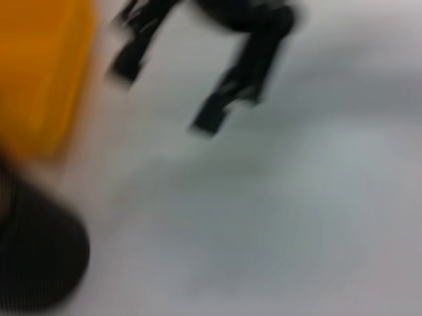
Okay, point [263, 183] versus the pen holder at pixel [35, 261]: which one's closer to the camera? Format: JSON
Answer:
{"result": "pen holder at pixel [35, 261]"}
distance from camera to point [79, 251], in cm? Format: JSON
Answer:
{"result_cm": 27.8}
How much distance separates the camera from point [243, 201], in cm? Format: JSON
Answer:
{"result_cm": 29.5}
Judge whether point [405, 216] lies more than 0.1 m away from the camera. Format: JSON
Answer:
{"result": true}
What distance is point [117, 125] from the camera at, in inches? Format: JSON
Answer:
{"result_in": 13.1}
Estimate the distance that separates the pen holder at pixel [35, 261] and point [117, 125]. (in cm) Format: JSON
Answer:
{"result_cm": 13.3}
